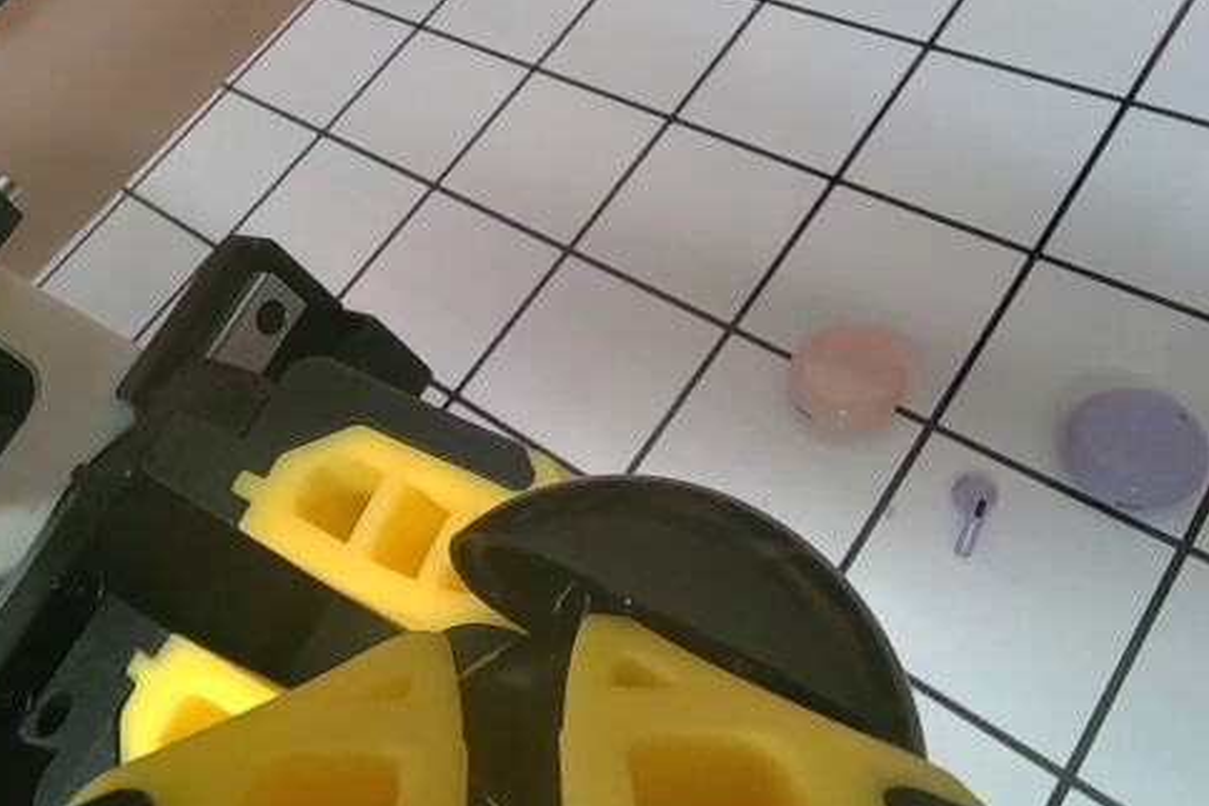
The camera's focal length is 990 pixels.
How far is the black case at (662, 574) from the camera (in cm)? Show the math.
Actual size: about 3.9 cm
Endpoints: (479, 516), (889, 646)
Apparent size = sqrt((889 - 479)^2 + (646 - 516)^2) = 430 px
Distance = focal length * actual size / apparent size = 990 * 3.9 / 430 = 9.0 cm
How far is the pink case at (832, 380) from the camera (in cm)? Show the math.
Actual size: about 4.9 cm
Endpoints: (789, 380), (907, 380)
Apparent size = 907 - 789 = 118 px
Distance = focal length * actual size / apparent size = 990 * 4.9 / 118 = 41.1 cm
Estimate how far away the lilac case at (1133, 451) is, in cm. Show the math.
Actual size: about 5.1 cm
Endpoints: (1120, 384), (1146, 511)
Apparent size = sqrt((1146 - 1120)^2 + (511 - 384)^2) = 130 px
Distance = focal length * actual size / apparent size = 990 * 5.1 / 130 = 38.8 cm
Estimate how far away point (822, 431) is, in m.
0.438
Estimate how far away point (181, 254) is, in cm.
61.5
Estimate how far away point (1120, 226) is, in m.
0.446
